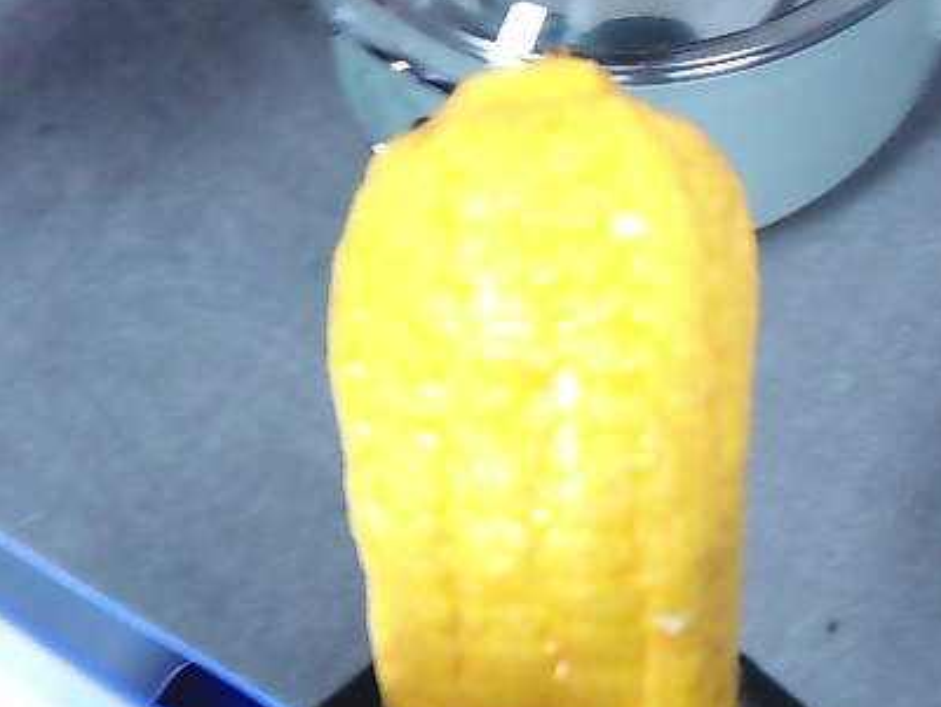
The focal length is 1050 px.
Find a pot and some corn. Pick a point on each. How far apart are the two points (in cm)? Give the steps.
Pot: pixel (747, 73), depth: about 30.8 cm
Corn: pixel (547, 546), depth: about 9.3 cm
Gap across the image: about 13.2 cm
Depth gap = 30.8 - 9.3 = 21.5 cm
Straight-line distance = sqrt(gap across the image^2 + depth gap^2) = sqrt(13.2^2 + 21.5^2) = 25.2 cm
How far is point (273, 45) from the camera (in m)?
0.47
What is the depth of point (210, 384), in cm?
43.4
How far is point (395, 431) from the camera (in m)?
0.10
